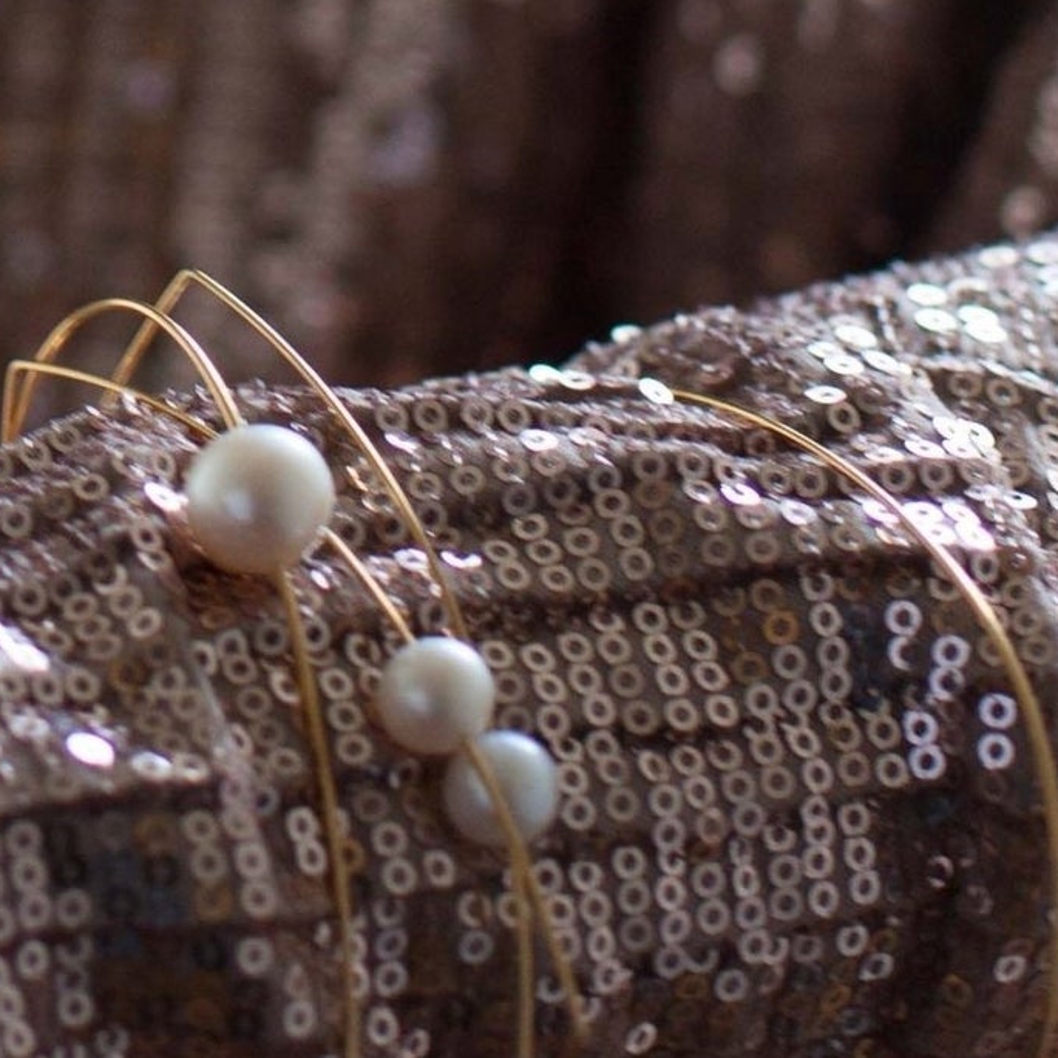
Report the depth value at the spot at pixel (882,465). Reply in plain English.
Roughly 29.2 centimeters.
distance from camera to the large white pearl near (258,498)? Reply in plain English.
About 27.2 centimeters from the camera.
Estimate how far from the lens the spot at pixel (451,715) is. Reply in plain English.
I'd say 27.1 centimeters.
